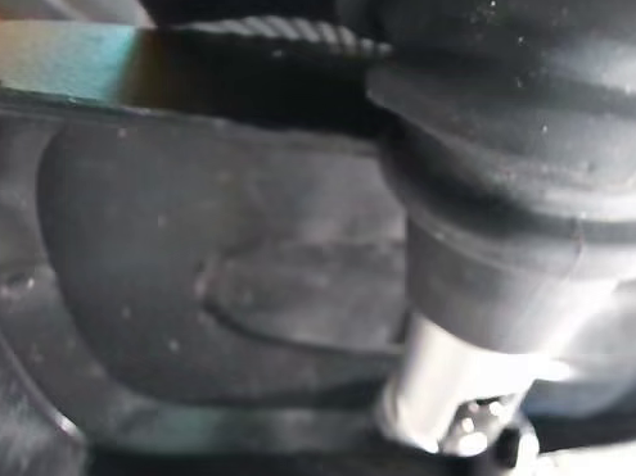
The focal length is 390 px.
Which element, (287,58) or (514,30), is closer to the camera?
(514,30)

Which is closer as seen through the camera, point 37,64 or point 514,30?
point 514,30

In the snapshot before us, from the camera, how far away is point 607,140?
9.0cm

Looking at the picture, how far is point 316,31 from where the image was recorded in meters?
0.097

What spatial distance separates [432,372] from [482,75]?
4.33 inches

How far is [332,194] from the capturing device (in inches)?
5.44

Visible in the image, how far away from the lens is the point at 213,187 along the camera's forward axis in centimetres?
13.6

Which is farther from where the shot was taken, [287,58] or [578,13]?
[287,58]

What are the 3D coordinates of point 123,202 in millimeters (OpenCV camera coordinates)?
(-67, -12, 139)

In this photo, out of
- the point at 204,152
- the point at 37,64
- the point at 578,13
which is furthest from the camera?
the point at 204,152

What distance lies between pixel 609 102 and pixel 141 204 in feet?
0.462

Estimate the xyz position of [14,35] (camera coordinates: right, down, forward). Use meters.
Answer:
(-0.064, -0.042, 0.087)

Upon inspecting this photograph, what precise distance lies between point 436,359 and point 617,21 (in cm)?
10.1

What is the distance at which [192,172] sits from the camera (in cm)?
12.8

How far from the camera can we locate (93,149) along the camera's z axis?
116 mm

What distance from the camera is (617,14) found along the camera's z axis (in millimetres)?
67

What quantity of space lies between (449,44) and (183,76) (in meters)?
0.051

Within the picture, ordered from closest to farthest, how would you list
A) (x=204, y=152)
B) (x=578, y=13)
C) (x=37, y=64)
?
(x=578, y=13) < (x=37, y=64) < (x=204, y=152)

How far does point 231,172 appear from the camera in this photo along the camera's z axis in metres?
0.125

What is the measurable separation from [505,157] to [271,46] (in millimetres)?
61

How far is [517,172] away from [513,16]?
3.2 cm

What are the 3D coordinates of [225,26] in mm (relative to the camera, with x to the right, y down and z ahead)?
(-25, -59, 114)

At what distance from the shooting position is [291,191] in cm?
13.3
